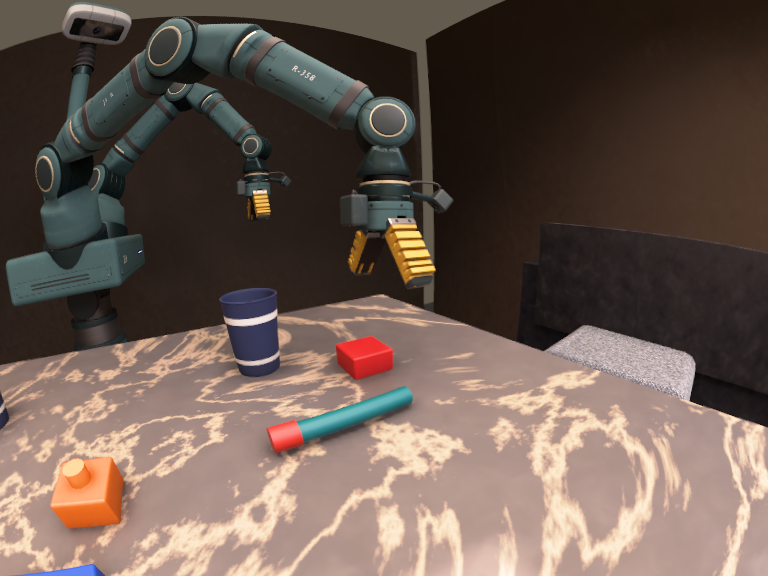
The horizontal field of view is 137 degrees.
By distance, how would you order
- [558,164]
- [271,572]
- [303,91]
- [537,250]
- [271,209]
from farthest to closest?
[271,209] → [537,250] → [558,164] → [303,91] → [271,572]

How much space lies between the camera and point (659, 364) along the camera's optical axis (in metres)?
0.61

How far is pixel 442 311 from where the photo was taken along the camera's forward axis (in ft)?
8.37

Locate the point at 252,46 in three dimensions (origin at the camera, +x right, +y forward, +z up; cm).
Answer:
(-16.6, 30.0, 30.6)

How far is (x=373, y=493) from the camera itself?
220 mm

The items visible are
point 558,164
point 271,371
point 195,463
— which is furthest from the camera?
point 558,164

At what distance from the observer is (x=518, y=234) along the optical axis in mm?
1841

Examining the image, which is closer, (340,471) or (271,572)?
(271,572)

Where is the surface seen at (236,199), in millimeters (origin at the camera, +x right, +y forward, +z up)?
(-1006, 1970, 604)

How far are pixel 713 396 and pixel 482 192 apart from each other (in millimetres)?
1785

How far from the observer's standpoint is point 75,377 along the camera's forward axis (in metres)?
0.34

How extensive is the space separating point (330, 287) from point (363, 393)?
85.32 inches

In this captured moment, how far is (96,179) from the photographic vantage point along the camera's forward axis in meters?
0.61

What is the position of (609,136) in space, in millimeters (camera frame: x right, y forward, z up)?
(1148, 1219, 772)

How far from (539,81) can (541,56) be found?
17.1cm

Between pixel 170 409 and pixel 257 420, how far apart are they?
123 mm

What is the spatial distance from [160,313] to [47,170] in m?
1.76

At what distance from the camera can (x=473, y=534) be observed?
0.17m

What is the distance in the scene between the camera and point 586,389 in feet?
1.10

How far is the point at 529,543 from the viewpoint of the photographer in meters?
0.15

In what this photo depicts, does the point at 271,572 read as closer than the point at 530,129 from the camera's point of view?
Yes

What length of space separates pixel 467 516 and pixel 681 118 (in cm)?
175.5
